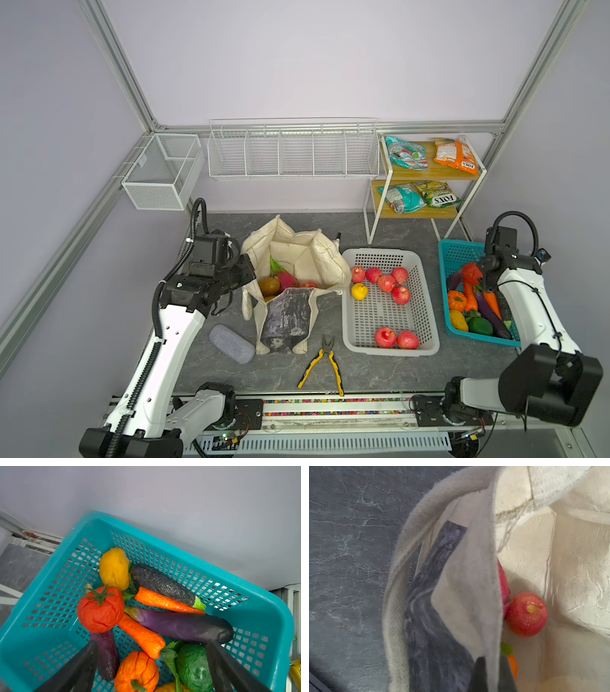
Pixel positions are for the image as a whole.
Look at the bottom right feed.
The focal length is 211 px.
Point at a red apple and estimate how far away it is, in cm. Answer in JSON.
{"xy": [526, 614], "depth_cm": 30.4}
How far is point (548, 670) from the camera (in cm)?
30.3
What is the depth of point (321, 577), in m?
0.271
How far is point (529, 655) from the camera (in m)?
0.320
